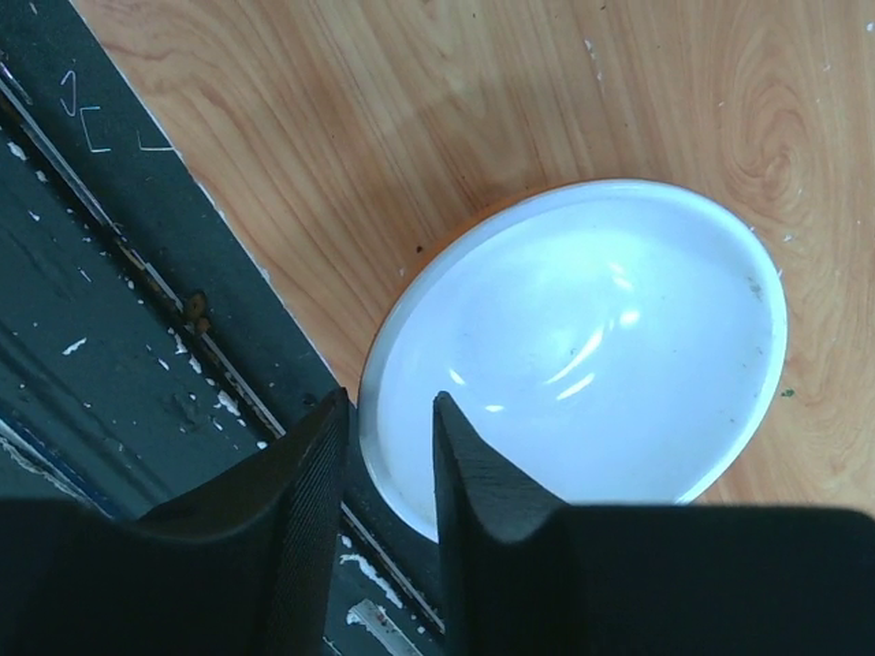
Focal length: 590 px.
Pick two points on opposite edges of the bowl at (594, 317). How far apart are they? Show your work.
Physical span ~ 11.4 cm
Edges: (361, 383), (787, 319)
Span in pixels = sqrt((787 - 361)**2 + (383 - 319)**2) = 431 px
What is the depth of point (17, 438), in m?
0.192
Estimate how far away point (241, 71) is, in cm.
15.7
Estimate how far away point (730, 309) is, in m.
0.162
